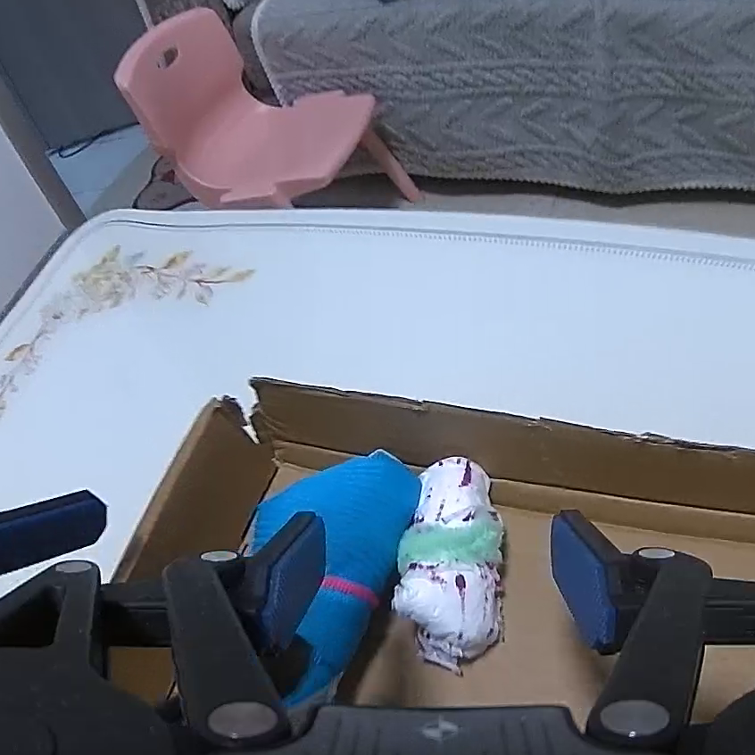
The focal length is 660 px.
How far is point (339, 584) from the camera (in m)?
0.211
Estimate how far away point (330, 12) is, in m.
0.953
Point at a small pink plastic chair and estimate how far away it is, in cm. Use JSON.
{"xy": [238, 120], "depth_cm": 102.6}
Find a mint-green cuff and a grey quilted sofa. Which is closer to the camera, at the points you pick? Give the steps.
Mint-green cuff: at (453, 550), depth ≈ 21.3 cm
Grey quilted sofa: at (621, 59), depth ≈ 85.8 cm
Comparison: 21.3 < 85.8
Closer to the camera: mint-green cuff
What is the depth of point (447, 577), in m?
0.207
